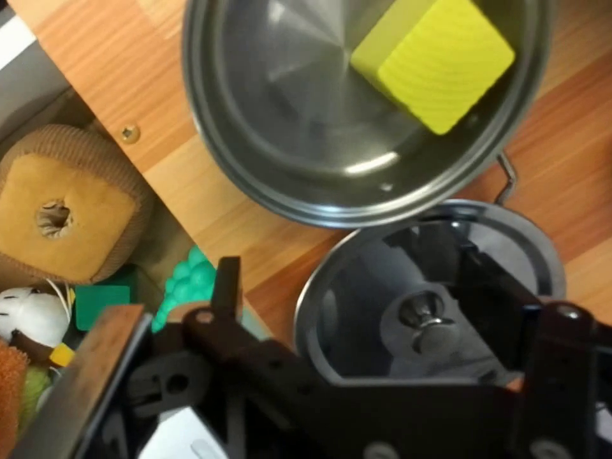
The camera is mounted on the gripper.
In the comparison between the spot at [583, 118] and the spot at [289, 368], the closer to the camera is the spot at [289, 368].
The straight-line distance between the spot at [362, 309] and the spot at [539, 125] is 9.1cm.
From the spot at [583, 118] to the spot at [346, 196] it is 8.9cm.
